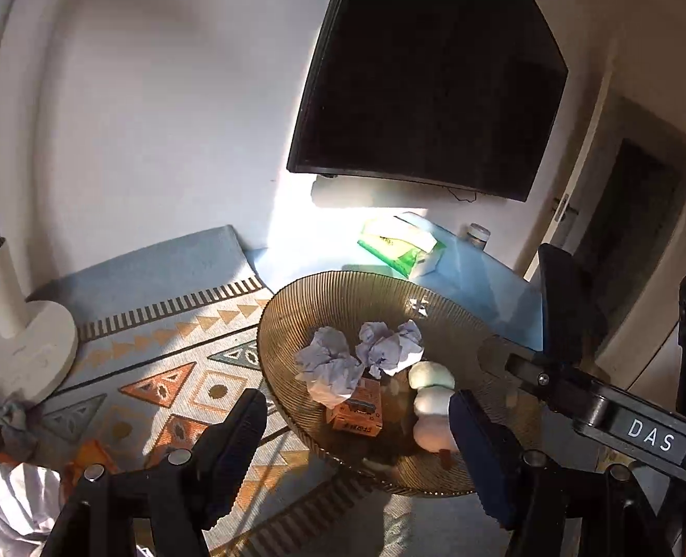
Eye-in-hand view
**Would the shared ribbed bowl at [307, 296] be farther from the viewpoint than the wall at [301, 223]?**
no

**Would the surface at [266, 480] be farther from the viewpoint than the dark screen at [431, 78]?**
no

**Would the surface at [226, 149] be farther from the viewpoint than the surface at [186, 70]?**
yes

**Would the surface at [294, 252] be farther from the viewpoint than the surface at [159, 396]?**
yes

**Would the surface at [301, 205] be farther from the viewpoint than the surface at [247, 503]?**
yes

**I'd like to know the distance between the shared ribbed bowl at [307, 296] and the dark screen at [431, 78]. (Unit: centimeters)**
approximately 37.0 cm

